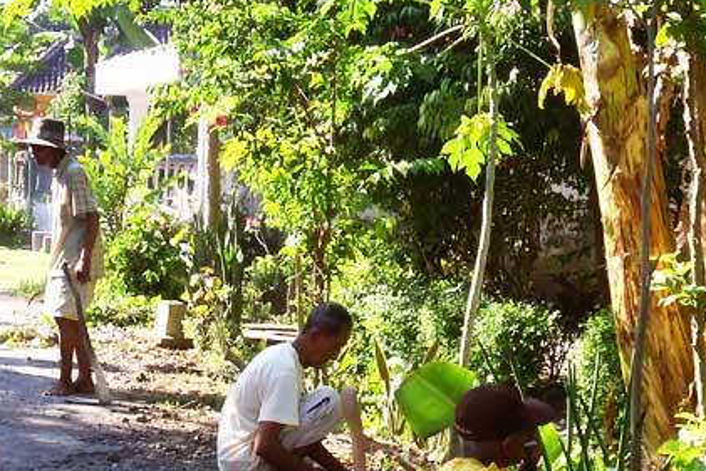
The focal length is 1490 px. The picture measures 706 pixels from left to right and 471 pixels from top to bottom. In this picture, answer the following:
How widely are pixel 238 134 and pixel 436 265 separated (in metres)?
2.10

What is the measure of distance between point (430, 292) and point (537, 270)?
2422 mm

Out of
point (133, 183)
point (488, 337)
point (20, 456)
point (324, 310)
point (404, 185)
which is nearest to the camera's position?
point (324, 310)

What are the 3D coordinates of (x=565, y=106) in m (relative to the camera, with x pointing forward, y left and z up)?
(11.46, -1.60, 0.97)

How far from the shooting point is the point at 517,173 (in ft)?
39.3

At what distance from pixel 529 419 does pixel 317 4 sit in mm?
6246

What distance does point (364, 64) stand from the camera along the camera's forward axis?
1017 cm

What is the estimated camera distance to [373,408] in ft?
32.5

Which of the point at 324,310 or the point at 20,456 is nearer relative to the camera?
the point at 324,310

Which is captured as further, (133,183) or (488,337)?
(133,183)

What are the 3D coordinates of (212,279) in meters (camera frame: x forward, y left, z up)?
(12.99, 1.23, -0.38)

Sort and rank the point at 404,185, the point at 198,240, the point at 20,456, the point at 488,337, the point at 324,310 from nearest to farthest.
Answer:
the point at 324,310, the point at 20,456, the point at 488,337, the point at 404,185, the point at 198,240

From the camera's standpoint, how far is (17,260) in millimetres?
26680

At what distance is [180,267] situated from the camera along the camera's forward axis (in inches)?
591

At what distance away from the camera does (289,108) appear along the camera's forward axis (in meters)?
11.1

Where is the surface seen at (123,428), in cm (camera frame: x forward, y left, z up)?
(905, 141, -119)

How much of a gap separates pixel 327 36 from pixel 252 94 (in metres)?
0.75

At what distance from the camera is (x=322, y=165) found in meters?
11.1

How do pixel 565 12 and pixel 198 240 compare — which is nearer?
pixel 565 12

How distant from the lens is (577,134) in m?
11.6

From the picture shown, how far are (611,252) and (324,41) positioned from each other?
3514 millimetres

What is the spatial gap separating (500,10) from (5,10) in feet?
14.3

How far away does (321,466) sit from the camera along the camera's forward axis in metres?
7.78
